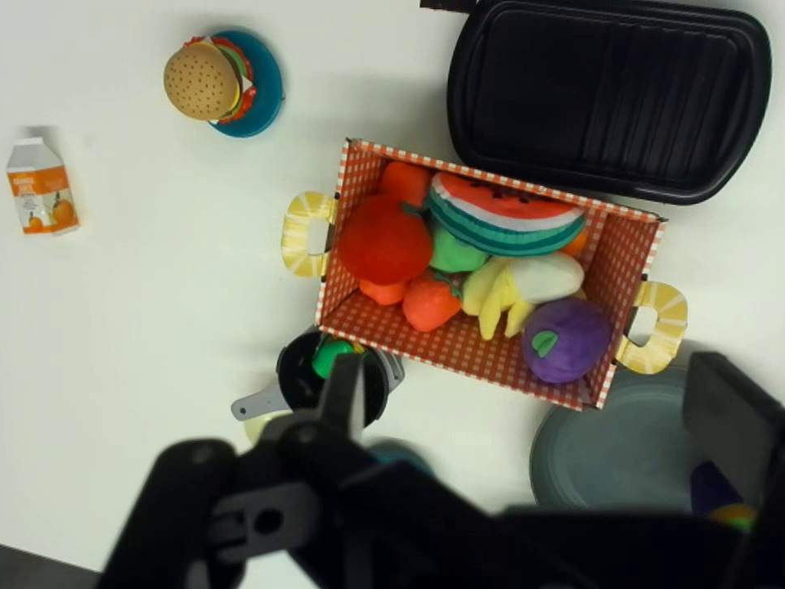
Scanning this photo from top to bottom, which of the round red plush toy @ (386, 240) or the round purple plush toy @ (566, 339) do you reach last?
the round purple plush toy
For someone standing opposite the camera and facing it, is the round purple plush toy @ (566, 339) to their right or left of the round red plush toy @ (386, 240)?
left
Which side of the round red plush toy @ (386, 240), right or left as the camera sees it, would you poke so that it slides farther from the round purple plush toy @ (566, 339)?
right
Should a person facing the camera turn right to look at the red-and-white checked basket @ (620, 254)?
no
